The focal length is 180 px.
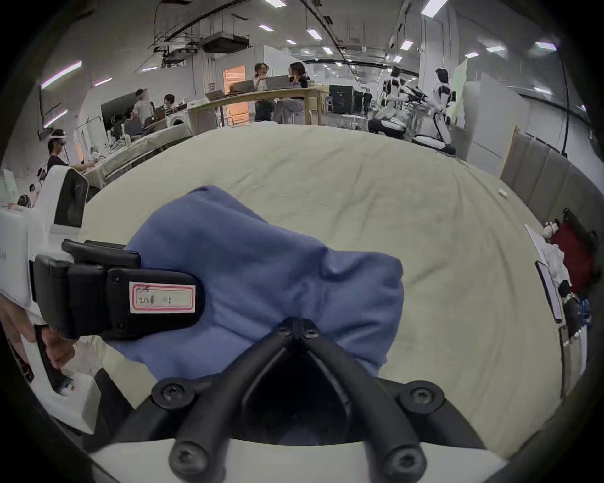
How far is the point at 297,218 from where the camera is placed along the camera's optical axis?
0.802ft

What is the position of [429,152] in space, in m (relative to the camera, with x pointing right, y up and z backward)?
(0.589, 0.415, -0.627)

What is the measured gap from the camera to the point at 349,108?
615.1 cm

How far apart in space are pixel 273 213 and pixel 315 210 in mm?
61

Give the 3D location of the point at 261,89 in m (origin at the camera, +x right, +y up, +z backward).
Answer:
(-0.507, 1.901, -1.675)

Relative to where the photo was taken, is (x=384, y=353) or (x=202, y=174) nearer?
(x=384, y=353)

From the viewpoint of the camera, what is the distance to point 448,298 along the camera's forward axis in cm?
14.9

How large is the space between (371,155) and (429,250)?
1.263 feet

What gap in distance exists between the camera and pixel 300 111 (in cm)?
217.2

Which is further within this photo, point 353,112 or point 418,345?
point 353,112

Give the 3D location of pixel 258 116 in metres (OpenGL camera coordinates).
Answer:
(-0.637, 1.845, -2.167)

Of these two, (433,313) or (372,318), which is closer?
(372,318)

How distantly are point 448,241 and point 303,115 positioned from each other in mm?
2797

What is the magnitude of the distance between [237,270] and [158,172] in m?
0.608

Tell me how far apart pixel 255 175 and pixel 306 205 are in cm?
15.8

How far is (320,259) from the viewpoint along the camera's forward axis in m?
0.136

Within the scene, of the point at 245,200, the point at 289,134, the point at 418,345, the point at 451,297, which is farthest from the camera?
the point at 289,134

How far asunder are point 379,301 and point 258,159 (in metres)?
0.442

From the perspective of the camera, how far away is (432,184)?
13.80 inches

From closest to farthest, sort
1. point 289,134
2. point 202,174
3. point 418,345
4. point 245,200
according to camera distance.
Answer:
point 418,345
point 245,200
point 202,174
point 289,134

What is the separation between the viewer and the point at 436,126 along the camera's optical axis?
71.74 inches

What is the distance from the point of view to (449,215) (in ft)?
0.850

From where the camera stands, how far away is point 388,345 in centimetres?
10.7
